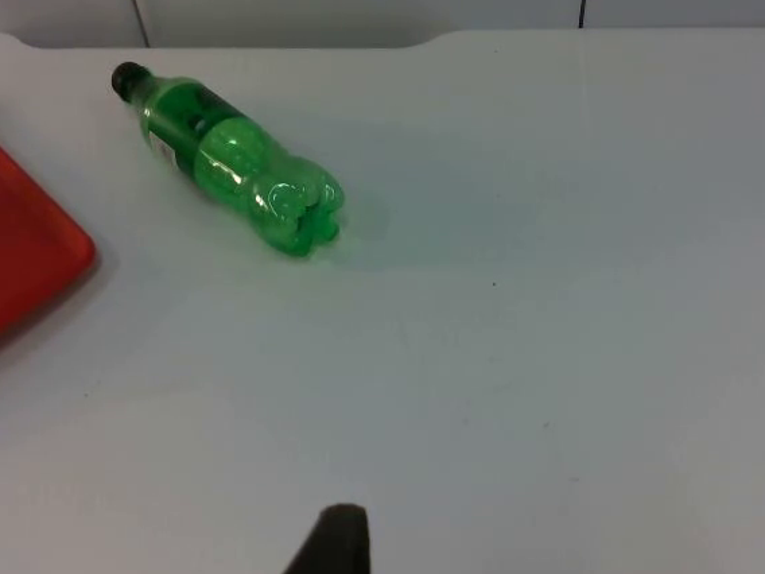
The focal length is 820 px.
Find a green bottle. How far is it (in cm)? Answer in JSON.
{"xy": [288, 197], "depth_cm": 52.3}
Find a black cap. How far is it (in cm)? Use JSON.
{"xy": [127, 76], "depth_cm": 63.6}
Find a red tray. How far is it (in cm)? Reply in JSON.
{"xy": [34, 251], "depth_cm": 56.8}
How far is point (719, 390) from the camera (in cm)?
47.0
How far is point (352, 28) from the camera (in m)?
0.75
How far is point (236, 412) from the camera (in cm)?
47.6
